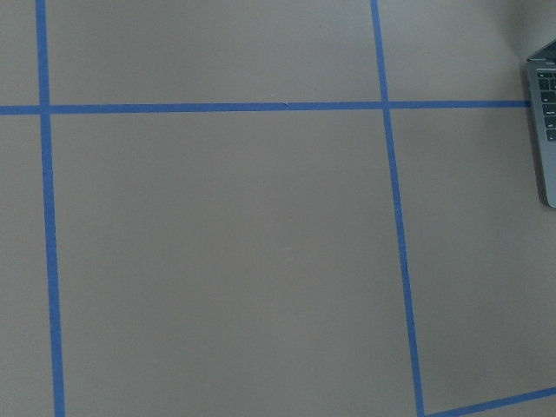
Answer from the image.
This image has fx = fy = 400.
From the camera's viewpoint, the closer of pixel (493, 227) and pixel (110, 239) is pixel (110, 239).
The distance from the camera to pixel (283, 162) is 48.6 centimetres.
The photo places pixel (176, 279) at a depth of 44.8 centimetres.
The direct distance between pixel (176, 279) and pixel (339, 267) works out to 19.2 centimetres.
